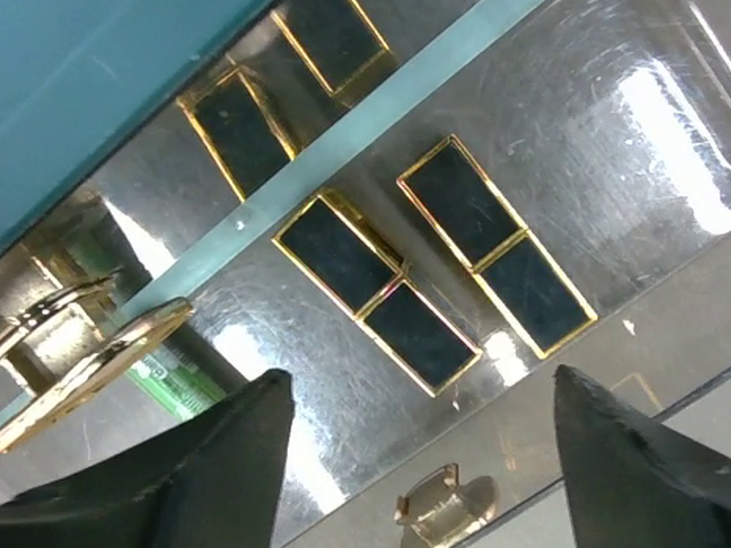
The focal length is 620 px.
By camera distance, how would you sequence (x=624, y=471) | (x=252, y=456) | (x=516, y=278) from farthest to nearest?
(x=516, y=278)
(x=252, y=456)
(x=624, y=471)

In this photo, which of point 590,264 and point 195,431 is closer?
point 195,431

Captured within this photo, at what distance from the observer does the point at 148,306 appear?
23.3cm

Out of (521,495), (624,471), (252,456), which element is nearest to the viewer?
(624,471)

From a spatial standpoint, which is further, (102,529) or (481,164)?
(481,164)

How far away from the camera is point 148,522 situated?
0.076m

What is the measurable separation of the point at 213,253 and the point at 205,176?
0.089ft

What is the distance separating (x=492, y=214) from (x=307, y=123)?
2.84 inches

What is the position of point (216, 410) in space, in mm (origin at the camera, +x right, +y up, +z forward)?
(-28, -26, 117)

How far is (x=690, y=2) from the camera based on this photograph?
0.633 feet

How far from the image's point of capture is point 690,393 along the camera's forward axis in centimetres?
21.5

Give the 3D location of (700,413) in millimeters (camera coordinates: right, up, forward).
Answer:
(126, -52, 218)

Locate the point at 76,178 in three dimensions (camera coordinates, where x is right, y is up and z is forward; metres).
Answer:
(-0.030, 0.010, 0.066)

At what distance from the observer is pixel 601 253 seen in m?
0.211

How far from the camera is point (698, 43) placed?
0.195 metres

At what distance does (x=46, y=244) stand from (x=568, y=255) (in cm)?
16.4

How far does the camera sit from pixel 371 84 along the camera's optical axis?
0.208 metres

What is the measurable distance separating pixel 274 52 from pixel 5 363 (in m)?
0.141

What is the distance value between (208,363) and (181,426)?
0.130 metres

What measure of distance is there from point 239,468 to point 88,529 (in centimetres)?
4.8

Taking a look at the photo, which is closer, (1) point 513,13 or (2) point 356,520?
(1) point 513,13

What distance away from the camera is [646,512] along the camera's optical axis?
3.24 inches

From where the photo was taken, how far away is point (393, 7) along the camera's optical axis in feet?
0.664
